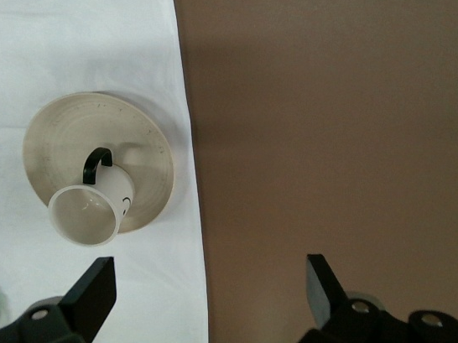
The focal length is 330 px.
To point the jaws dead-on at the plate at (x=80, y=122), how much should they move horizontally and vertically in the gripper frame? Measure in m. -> The alignment correction needed for the plate at (x=80, y=122) in the tool frame is 0.21 m to the left and 0.05 m up.
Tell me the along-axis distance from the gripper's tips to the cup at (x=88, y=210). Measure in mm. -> The cup at (x=88, y=210) is 334 mm ahead.
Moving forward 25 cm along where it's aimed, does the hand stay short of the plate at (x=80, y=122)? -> yes
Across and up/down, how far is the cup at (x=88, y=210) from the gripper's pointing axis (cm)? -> To line the gripper up with the cup at (x=88, y=210) in its own frame, it should move 21 cm to the left and 9 cm down.
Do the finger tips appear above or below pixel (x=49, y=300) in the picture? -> The finger tips appear above pixel (x=49, y=300) in the picture.
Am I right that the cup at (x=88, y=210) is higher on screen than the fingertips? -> Yes.
